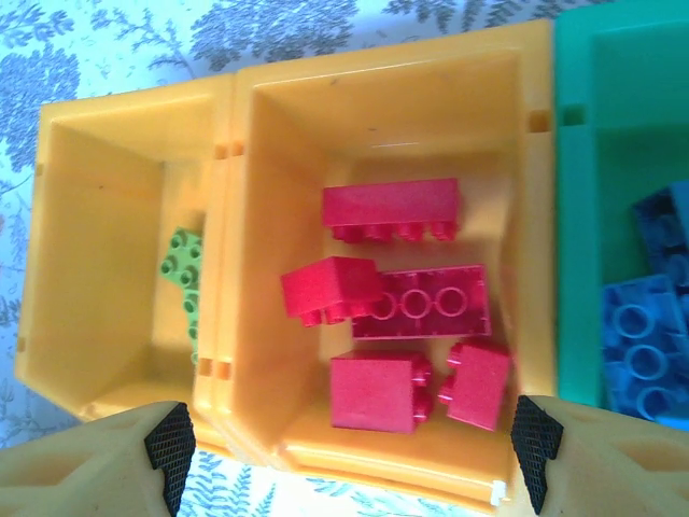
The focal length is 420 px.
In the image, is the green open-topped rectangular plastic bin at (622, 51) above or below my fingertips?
above
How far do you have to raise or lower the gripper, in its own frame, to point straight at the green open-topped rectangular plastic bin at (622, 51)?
up 76 mm
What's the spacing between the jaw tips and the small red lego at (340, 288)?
81 mm
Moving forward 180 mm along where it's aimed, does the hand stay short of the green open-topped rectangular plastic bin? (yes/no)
no
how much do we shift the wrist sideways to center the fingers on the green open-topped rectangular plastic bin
right 89 mm
